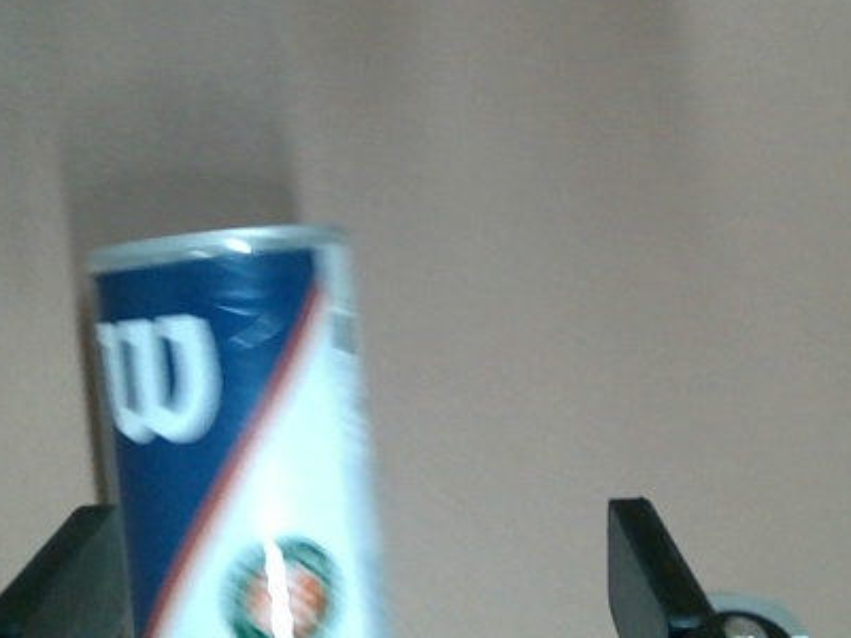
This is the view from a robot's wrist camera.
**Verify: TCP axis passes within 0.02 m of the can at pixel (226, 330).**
No.

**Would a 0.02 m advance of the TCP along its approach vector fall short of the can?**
Yes.

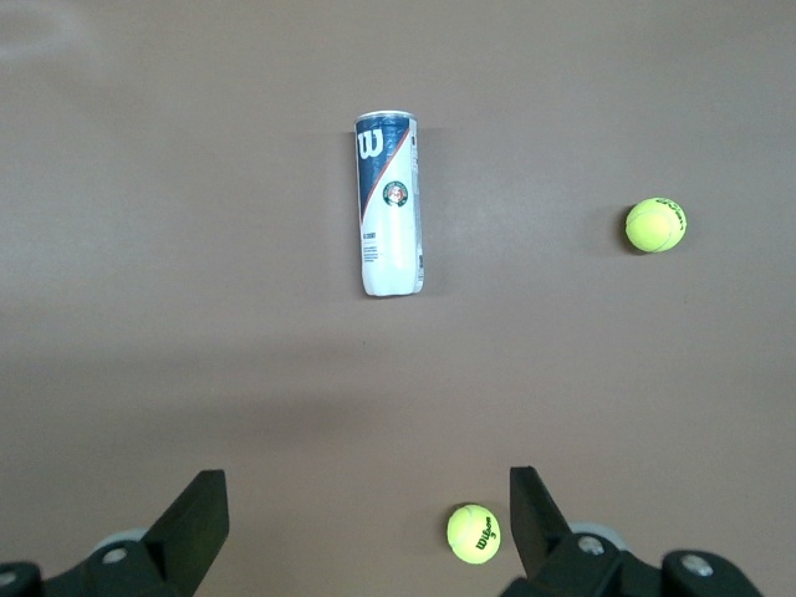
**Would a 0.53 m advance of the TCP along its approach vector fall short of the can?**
No.

